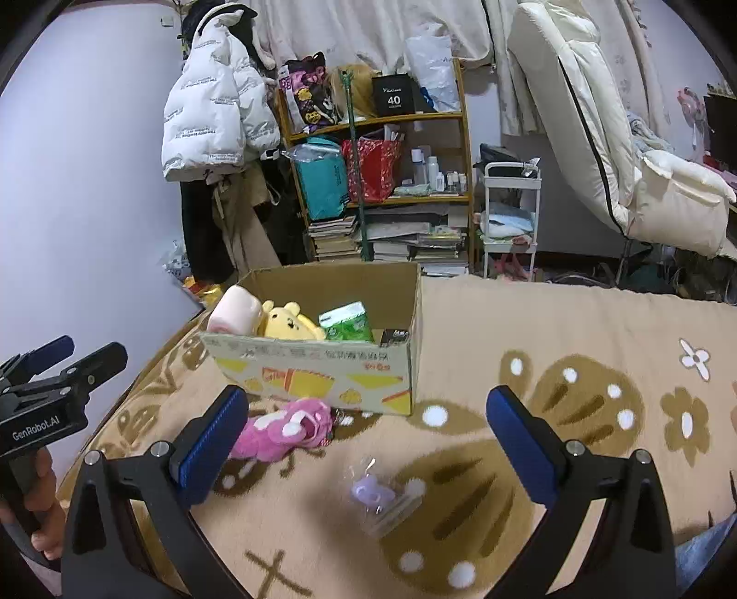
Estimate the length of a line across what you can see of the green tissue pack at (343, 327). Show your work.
True size ≈ 5.1 cm
Opposite edges: (325, 333), (368, 320)
Size in pixels = sqrt((368 - 325)^2 + (333 - 320)^2) = 45 px
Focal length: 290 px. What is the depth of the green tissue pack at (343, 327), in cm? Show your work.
Depth = focal length * true size / size in pixels = 290 * 5.1 / 45 = 32.9 cm
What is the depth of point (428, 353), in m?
0.371
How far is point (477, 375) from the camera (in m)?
0.323
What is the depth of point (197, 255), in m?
0.998
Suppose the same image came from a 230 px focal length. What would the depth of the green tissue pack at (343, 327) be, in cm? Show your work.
Depth = focal length * true size / size in pixels = 230 * 5.1 / 45 = 26.1 cm
